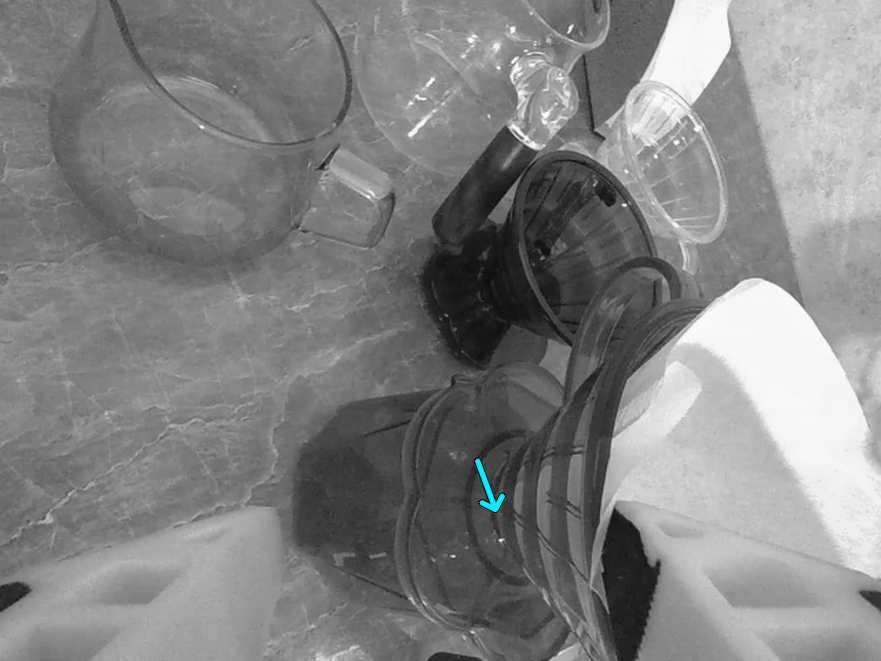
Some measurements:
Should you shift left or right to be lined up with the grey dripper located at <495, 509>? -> right
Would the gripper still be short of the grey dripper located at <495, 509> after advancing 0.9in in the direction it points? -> yep
